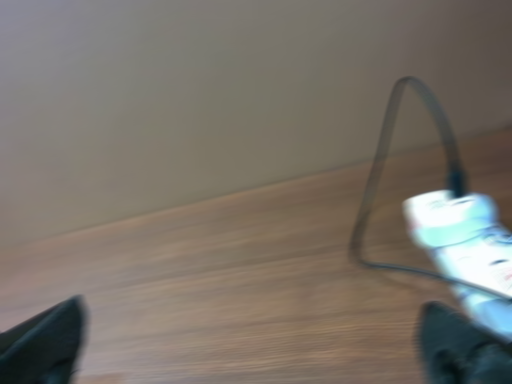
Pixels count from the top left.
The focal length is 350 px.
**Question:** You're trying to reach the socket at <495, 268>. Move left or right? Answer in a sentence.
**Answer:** To reach the socket at <495, 268>, the hand has to go right.

